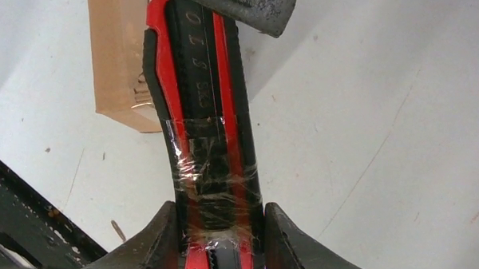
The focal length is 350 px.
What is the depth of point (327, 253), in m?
0.09
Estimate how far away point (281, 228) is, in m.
0.11
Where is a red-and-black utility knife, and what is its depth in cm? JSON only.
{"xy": [195, 78], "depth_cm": 11.4}
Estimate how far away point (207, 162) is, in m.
0.12
